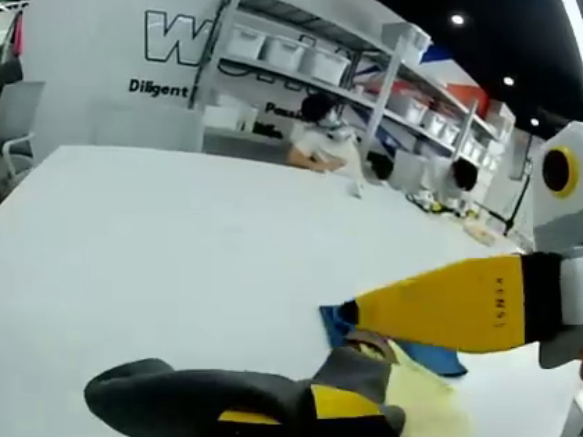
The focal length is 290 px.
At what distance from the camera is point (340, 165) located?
78.09 inches

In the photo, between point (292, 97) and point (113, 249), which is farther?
point (292, 97)

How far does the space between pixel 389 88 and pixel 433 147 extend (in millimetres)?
1622

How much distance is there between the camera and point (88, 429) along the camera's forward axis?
14.4 cm

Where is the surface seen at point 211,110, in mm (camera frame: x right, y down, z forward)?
(-560, -780, 1946)

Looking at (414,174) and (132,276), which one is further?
(414,174)

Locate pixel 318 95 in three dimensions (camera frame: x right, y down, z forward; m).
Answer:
(0.181, -0.855, 1.900)

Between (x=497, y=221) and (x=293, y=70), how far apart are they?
1.978 meters

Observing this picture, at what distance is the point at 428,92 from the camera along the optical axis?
315.4 centimetres

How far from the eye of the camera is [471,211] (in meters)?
1.601

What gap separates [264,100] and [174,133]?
1.885 metres

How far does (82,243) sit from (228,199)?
0.360 meters

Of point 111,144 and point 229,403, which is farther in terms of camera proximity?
point 111,144

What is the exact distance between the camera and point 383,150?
11.772 feet

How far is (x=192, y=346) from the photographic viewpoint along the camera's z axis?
0.267 metres

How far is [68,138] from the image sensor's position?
6.237ft

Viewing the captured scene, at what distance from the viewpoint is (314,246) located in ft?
1.873
